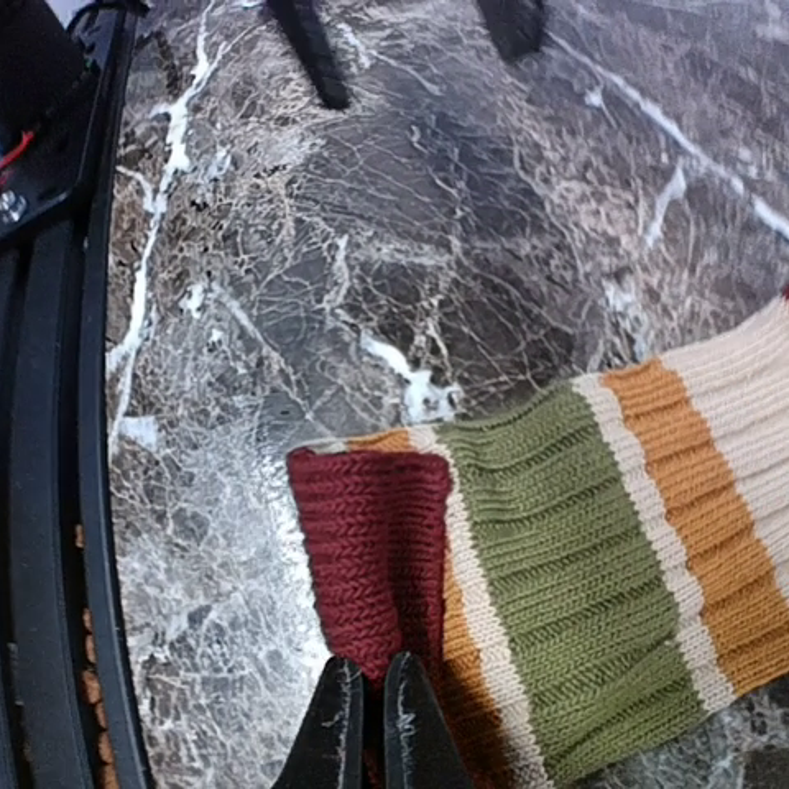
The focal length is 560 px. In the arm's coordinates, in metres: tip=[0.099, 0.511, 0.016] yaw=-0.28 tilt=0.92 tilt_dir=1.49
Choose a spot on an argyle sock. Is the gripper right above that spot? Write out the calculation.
Argyle sock: at (686, 521)
Going straight down, the gripper lands at: (374, 681)
Error right in the picture ≈ 0.060 m
Error up in the picture ≈ 0.026 m
Picture right, in the arm's axes = (cos(yaw), sin(yaw)) = (cos(-0.28), sin(-0.28)) = (0.961, -0.276)
Picture up, in the arm's axes = (-sin(yaw), cos(yaw)) = (0.276, 0.961)
Move = error right × picture right + error up × picture up = 0.060 × (0.961, -0.276) + 0.026 × (0.276, 0.961) = (0.065, 0.008) m
Goal = tip + move = (0.099, 0.511) + (0.065, 0.008) = (0.164, 0.519) m
Distance to move = √(0.065² + 0.008²) = 0.065 m
Lined up (within 0.02 m)? 0.065 ≥ 0.02, so no
